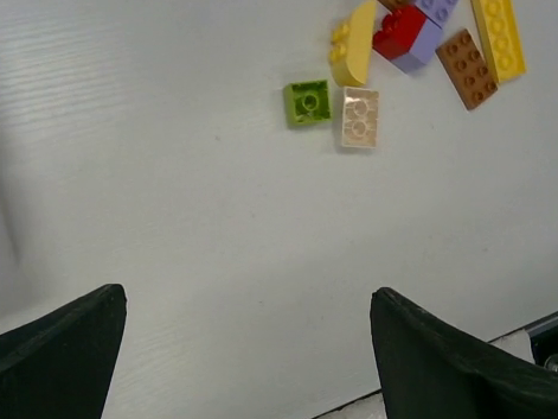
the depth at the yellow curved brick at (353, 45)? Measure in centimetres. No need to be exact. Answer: Around 35 centimetres.
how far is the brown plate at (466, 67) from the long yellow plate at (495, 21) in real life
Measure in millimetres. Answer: Roughly 52 millimetres in a straight line.
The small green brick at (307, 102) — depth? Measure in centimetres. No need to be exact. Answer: Looks like 37 centimetres.
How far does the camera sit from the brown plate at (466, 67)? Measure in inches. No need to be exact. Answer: 16 inches.
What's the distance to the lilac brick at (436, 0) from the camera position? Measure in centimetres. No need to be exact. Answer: Depth: 37 centimetres.
